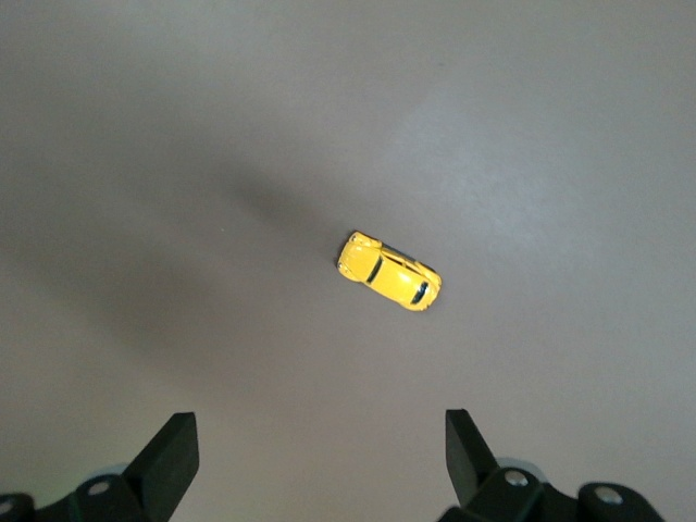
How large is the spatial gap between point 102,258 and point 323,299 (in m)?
0.248

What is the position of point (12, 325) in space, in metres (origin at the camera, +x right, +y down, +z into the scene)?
(-0.393, 0.073, 0.484)

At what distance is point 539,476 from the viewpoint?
47.9 centimetres

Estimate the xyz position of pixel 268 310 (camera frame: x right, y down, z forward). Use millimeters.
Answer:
(-92, 53, 468)

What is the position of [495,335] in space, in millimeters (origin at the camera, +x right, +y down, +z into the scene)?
(156, 79, 455)

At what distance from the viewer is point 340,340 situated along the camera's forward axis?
470 millimetres

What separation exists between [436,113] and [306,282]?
21.8cm

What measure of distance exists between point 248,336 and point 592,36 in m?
0.453

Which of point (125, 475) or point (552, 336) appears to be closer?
point (125, 475)

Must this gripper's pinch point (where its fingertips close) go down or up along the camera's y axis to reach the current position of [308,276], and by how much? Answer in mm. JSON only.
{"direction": "up", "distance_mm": 45}

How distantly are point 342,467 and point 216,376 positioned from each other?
0.184 metres

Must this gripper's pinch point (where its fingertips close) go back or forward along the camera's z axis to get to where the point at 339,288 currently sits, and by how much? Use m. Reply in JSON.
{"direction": "forward", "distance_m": 0.292}

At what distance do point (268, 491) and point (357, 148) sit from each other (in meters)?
0.420

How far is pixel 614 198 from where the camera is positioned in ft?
1.341

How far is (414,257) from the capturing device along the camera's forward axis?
0.440 m

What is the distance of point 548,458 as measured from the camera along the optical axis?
472 millimetres

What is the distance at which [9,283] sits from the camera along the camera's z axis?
0.472m

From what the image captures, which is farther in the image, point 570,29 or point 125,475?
point 570,29

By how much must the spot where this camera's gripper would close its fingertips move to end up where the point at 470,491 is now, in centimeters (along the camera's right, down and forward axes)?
(4.5, 0.5, -4.5)

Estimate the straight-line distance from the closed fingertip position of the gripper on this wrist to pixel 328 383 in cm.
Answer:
32.8

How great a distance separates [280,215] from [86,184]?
21.0 cm

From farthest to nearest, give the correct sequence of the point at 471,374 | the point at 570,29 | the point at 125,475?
the point at 471,374
the point at 570,29
the point at 125,475

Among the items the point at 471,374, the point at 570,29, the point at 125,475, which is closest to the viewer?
the point at 125,475

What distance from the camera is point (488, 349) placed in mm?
459

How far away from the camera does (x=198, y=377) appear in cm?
48.9

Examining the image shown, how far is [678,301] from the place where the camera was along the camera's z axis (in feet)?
1.397
